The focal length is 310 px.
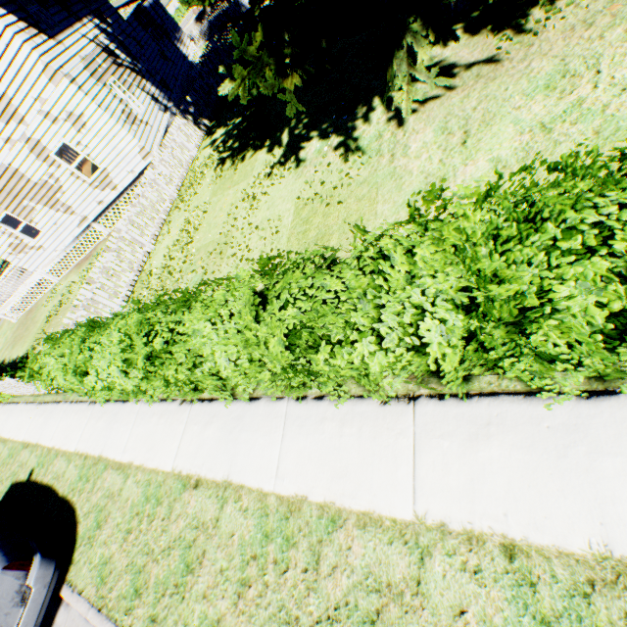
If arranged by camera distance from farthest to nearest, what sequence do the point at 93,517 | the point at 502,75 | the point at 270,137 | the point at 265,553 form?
1. the point at 270,137
2. the point at 93,517
3. the point at 502,75
4. the point at 265,553

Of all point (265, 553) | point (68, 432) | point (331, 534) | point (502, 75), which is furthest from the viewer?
point (68, 432)

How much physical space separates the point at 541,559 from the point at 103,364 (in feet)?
17.6

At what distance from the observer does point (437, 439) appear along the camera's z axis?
10.3 ft

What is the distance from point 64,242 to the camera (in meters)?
16.0

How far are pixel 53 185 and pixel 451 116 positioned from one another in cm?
1635

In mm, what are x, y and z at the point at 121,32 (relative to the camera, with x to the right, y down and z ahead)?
(-9947, -14577, 16281)

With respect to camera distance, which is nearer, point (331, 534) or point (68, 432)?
point (331, 534)

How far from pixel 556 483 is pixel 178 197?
515 inches

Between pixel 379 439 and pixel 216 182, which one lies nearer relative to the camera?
pixel 379 439

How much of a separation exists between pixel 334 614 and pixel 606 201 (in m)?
3.90

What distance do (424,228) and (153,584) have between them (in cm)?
566

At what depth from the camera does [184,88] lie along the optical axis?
65.5ft

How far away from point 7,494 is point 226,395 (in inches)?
334

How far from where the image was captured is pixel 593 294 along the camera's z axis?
4.91 feet

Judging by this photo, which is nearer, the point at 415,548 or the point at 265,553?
the point at 415,548

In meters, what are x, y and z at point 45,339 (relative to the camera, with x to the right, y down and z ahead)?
(-5.79, 0.56, 6.77)

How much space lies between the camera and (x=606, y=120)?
12.2 ft

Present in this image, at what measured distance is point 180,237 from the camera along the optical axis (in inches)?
391

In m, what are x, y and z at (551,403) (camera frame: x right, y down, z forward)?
(2.02, 0.76, 2.67)

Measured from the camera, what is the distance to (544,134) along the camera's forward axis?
4.12 m

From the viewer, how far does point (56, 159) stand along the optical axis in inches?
512

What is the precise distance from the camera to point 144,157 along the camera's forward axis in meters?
13.5
